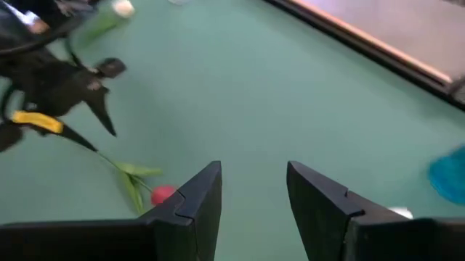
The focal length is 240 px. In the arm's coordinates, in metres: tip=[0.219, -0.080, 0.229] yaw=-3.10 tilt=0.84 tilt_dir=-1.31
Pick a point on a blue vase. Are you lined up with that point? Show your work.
Blue vase: pixel (449, 174)
Where the gripper would land if lowered straight down: (287, 219)
Error right in the image ~ 0.193 m
Error up in the image ~ 0.044 m
Image right, in the arm's axes = (cos(yaw), sin(yaw)) = (cos(-3.10), sin(-3.10)) = (-0.999, -0.042)
Image up, in the arm's axes = (-sin(yaw), cos(yaw)) = (0.042, -0.999)
Move = error right * image right + error up * image up = 0.193 * (-0.999, -0.042) + 0.044 * (0.042, -0.999) = (-0.191, -0.052) m
Goal = tip + move = (0.219, -0.080) + (-0.191, -0.052) = (0.028, -0.132) m
Length of the move = sqrt((-0.191)**2 + (-0.052)**2) = 0.198 m
Lined up (within 0.02 m)? 0.198 >= 0.02, so no
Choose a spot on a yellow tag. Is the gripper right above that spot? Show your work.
Yellow tag: pixel (36, 121)
Where the gripper would land if lowered straight down: (287, 219)
Error right in the image ~ -0.283 m
Error up in the image ~ 0.104 m
Image right, in the arm's axes = (cos(yaw), sin(yaw)) = (cos(-3.10), sin(-3.10)) = (-0.999, -0.042)
Image up, in the arm's axes = (-sin(yaw), cos(yaw)) = (0.042, -0.999)
Move = error right * image right + error up * image up = -0.283 * (-0.999, -0.042) + 0.104 * (0.042, -0.999) = (0.287, -0.092) m
Goal = tip + move = (0.219, -0.080) + (0.287, -0.092) = (0.506, -0.172) m
Length of the move = sqrt(0.287**2 + (-0.092)**2) = 0.301 m
Lined up (within 0.02 m)? 0.301 >= 0.02, so no
